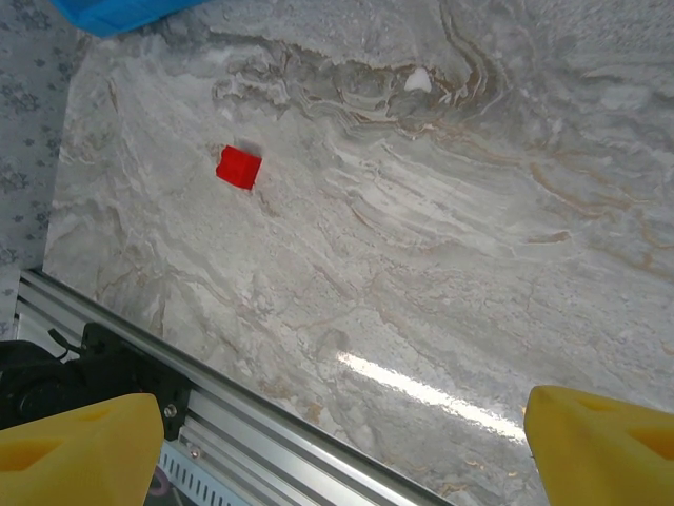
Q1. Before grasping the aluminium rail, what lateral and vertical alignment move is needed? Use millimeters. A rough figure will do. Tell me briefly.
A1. That's 70mm left and 250mm down.

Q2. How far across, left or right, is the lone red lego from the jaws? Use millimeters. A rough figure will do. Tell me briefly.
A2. Around 90mm left.

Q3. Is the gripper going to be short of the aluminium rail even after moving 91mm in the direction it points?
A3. Yes.

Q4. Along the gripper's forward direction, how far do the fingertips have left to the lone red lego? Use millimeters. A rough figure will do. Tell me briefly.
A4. 301mm or so.

